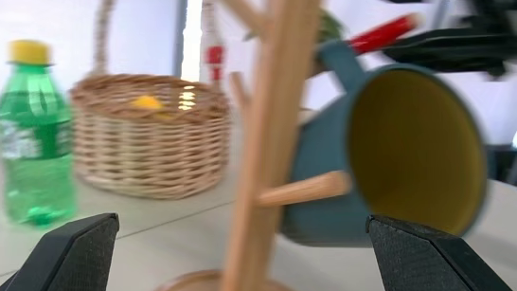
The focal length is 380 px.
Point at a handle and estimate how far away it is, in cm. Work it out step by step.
Location: (337, 55)
Edge pixels: (332, 71), (356, 52)
Apparent span = sqrt((356 - 332)^2 + (71 - 52)^2) = 31 px
Physical span ≈ 1.4 cm
Depth = focal length * physical span / apparent span = 380 * 1.4 / 31 = 17.2 cm
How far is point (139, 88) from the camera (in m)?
0.515
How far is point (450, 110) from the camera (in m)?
0.178
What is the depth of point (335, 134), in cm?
15.6
